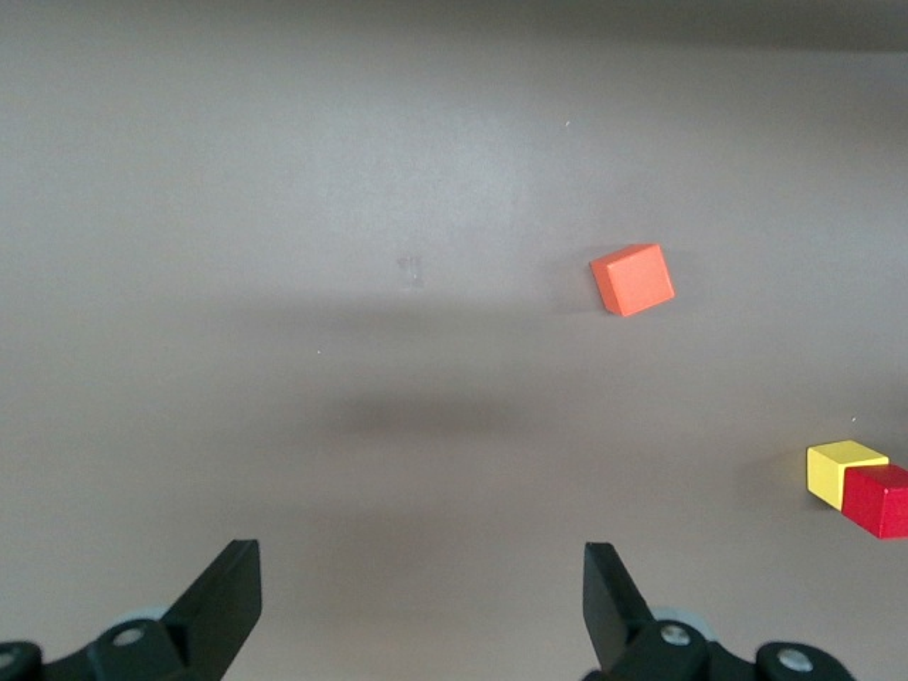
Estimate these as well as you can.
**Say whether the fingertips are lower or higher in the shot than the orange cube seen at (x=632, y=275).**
lower

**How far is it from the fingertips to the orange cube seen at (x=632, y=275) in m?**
0.368 m

